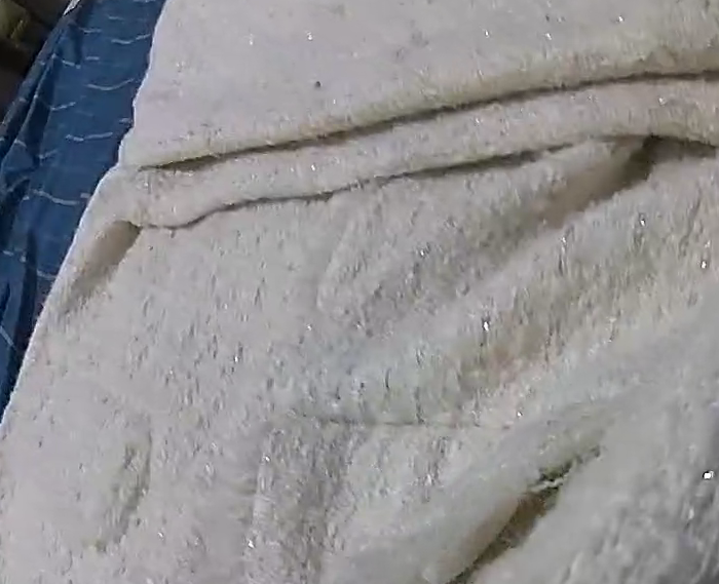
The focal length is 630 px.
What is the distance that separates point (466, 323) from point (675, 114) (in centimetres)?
9.9

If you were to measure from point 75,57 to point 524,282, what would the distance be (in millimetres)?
801

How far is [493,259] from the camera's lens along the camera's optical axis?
0.208 meters

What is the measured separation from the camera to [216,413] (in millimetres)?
250

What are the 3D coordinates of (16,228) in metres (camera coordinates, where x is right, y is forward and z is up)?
(-0.372, 0.620, 0.092)

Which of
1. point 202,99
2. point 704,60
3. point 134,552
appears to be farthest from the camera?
point 202,99

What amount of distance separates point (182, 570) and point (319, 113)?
0.639 ft

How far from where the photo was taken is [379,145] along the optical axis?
25.0 cm

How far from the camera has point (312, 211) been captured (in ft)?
0.881

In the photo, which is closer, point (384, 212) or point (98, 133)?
point (384, 212)

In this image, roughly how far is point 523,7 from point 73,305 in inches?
11.97

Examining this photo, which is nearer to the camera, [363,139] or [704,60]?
[704,60]

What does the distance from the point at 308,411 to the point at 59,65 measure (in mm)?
807

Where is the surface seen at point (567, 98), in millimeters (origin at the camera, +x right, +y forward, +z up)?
(69, 204, 71)

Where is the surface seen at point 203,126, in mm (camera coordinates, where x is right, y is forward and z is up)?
(-81, 319, 91)

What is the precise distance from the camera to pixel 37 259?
0.536m

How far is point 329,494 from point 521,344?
0.262ft

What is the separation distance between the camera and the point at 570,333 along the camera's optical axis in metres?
0.187

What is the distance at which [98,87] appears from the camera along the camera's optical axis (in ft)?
2.101

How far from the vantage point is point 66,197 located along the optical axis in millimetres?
549

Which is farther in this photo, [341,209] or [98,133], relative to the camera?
[98,133]

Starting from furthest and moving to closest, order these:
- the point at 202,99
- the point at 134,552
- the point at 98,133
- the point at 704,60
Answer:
the point at 98,133, the point at 202,99, the point at 134,552, the point at 704,60

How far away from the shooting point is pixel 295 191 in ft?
0.904
